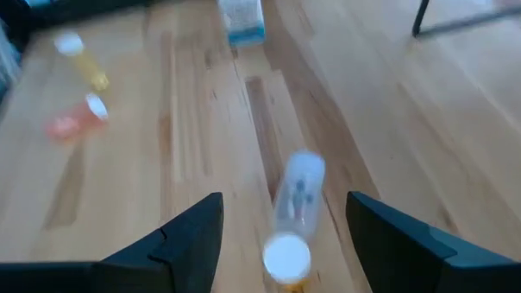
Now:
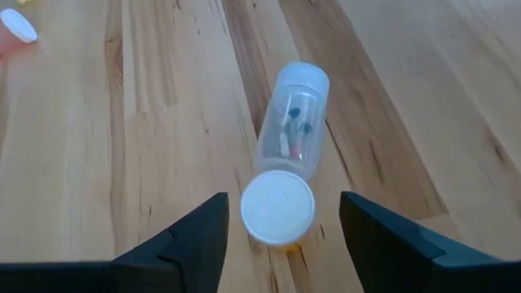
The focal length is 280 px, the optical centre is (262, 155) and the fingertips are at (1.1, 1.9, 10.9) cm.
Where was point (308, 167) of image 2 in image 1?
[308, 228]
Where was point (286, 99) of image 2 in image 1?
[295, 176]
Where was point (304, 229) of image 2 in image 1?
[304, 272]
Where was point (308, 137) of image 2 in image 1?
[309, 205]
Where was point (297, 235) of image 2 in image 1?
[300, 275]
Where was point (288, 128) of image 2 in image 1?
[295, 198]
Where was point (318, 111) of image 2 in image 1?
[317, 186]
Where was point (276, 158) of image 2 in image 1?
[285, 220]
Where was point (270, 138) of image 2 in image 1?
[282, 206]
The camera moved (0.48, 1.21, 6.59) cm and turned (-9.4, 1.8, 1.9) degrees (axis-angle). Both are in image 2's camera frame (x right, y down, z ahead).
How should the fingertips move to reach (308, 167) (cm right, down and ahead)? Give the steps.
In image 1: (308, 228)
Lens distortion: small, but there's too little parallax to triangulate reliably
Depth by eye ≈ 15.4 cm
Right of the camera = (x - centre x) * depth / focal length = (308 - 262) * 15.4 / 280 = 2.5 cm
Down from the camera = (y - centre y) * depth / focal length = (167 - 155) * 15.4 / 280 = 0.7 cm
From the fingertips = (right, down, depth) - fingertips = (2.5, 0.7, 15.4) - (1.1, 1.9, 10.9) = (1.4, -1.2, 4.5) cm
Between the fingers? no
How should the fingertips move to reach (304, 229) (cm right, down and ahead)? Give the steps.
In image 1: (304, 272)
Lens distortion: small, but there's too little parallax to triangulate reliably
Depth by eye ≈ 9.3 cm
Right of the camera = (x - centre x) * depth / focal length = (304 - 262) * 9.3 / 280 = 1.4 cm
Down from the camera = (y - centre y) * depth / focal length = (229 - 155) * 9.3 / 280 = 2.5 cm
From the fingertips = (right, down, depth) - fingertips = (1.4, 2.5, 9.3) - (1.1, 1.9, 10.9) = (0.3, 0.6, -1.6) cm
Between the fingers? yes
